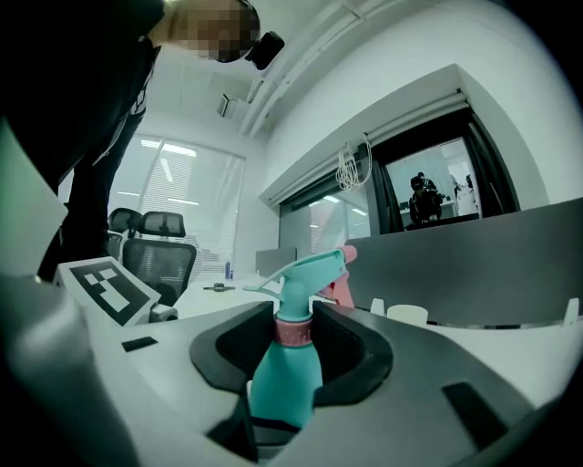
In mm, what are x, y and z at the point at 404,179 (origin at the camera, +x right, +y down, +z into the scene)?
(849, -431, 838)

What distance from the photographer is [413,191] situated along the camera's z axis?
794 millimetres

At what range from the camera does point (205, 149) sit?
1.527 metres

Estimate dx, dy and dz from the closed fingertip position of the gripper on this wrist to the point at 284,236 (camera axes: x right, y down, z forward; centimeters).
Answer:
(-9.8, -4.3, 184.9)

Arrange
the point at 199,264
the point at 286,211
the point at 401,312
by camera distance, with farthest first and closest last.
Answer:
the point at 286,211, the point at 199,264, the point at 401,312

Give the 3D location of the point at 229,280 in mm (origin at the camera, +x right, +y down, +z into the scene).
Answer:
(-493, 348, 1002)

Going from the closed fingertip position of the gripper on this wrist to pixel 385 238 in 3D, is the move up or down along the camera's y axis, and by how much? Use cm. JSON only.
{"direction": "up", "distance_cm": 4.6}

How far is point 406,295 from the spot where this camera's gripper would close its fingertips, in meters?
0.379

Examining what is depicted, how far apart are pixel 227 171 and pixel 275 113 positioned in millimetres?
1229

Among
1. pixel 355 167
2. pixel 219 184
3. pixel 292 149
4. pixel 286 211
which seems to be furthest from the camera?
pixel 286 211

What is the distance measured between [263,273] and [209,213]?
3.341ft

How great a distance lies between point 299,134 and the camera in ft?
3.819

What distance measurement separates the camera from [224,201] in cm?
165.0

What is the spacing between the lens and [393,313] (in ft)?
0.739

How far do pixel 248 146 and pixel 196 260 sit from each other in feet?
5.769

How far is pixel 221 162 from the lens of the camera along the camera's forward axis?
1.647m

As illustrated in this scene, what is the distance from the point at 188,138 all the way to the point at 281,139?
4.286 ft

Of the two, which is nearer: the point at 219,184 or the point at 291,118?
the point at 291,118

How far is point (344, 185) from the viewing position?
928mm

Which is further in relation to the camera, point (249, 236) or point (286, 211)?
point (286, 211)

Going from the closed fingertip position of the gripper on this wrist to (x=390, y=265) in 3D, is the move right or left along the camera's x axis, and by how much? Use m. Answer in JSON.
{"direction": "right", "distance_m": 0.289}

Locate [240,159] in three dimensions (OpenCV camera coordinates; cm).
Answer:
(-74.0, -111.3, 178.7)

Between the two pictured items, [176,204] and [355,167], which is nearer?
[355,167]

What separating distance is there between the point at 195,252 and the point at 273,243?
1.154m

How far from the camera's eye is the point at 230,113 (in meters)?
1.610

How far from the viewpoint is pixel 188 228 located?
1401 millimetres

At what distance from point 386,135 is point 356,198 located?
0.608m
